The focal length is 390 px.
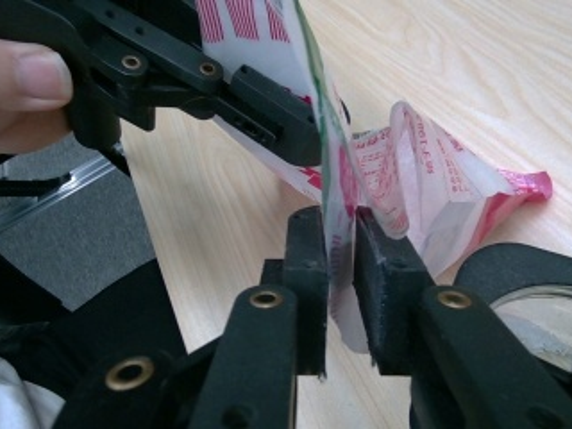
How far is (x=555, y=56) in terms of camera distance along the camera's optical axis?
0.798 feet

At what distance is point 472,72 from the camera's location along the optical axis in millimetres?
257

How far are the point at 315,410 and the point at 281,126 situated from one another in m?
0.14

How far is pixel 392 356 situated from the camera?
0.243 feet

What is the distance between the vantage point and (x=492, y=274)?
0.12 meters

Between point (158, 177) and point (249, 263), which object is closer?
point (249, 263)

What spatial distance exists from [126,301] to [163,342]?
65 mm

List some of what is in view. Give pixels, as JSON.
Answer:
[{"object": "film", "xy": [426, 179]}]

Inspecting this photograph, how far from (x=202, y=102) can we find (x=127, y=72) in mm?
24

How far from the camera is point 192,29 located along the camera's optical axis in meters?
0.15

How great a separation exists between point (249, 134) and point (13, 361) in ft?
1.00

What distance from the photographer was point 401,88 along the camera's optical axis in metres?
0.27

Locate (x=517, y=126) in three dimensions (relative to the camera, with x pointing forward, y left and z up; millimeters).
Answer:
(228, -141, 54)

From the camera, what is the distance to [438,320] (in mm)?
61

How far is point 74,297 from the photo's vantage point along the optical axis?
1.09 m

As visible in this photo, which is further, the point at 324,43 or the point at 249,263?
the point at 324,43

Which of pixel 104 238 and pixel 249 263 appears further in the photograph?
pixel 104 238

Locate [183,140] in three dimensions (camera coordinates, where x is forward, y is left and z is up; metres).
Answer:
(0.308, 0.080, 0.058)
